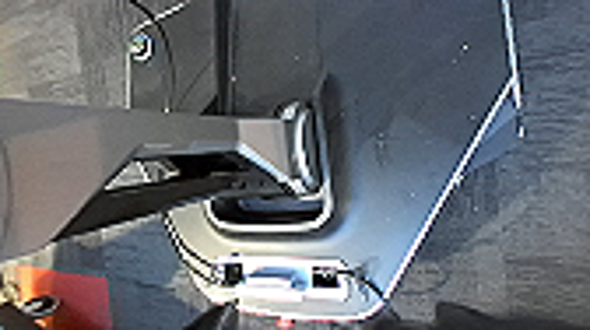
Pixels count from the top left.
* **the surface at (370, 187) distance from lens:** 42 cm
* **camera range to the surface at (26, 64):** 119 cm
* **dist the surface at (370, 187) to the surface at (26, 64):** 144 cm
